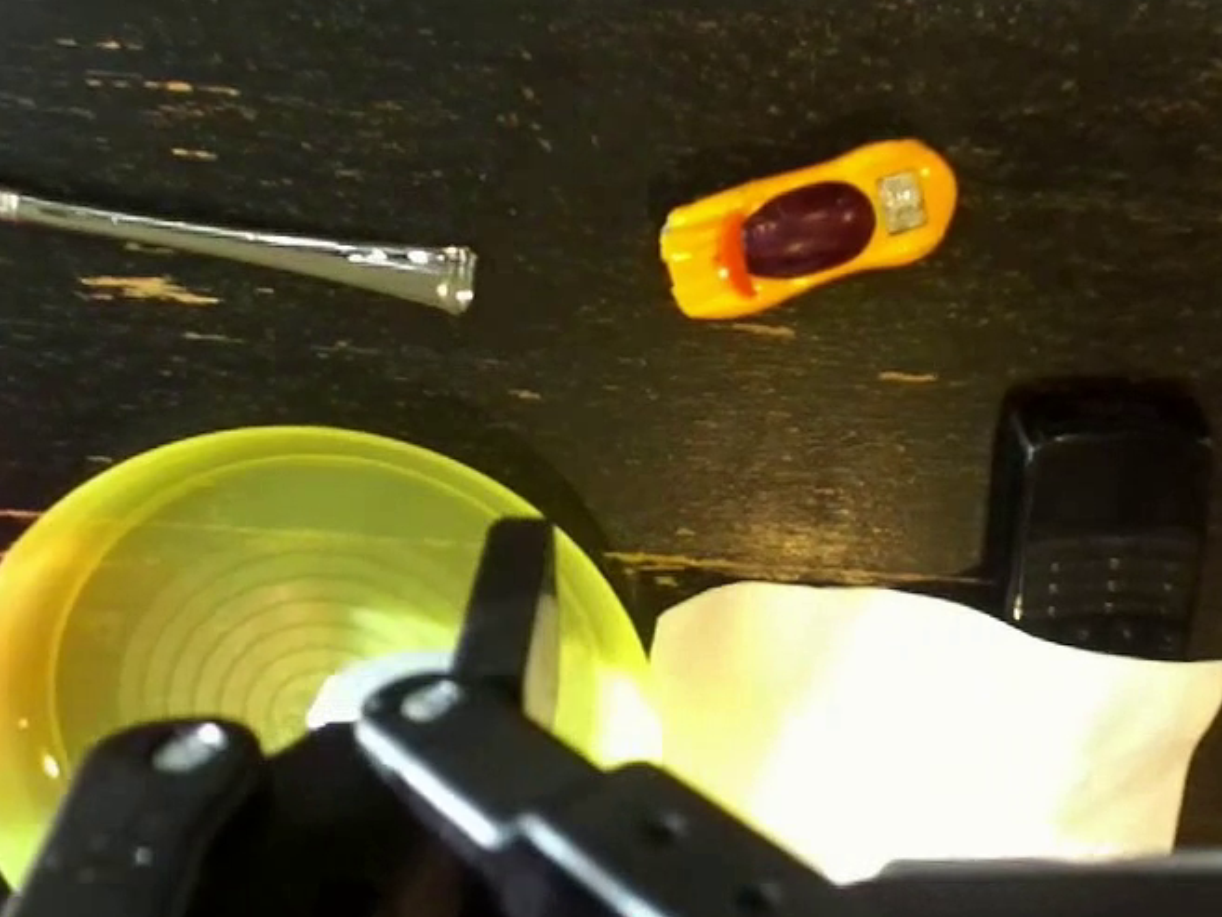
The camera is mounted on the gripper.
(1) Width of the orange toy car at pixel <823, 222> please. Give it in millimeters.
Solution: 28mm
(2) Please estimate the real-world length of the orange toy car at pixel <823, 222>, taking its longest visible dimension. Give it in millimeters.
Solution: 75mm
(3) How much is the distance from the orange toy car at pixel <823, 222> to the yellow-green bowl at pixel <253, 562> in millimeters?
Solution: 176mm
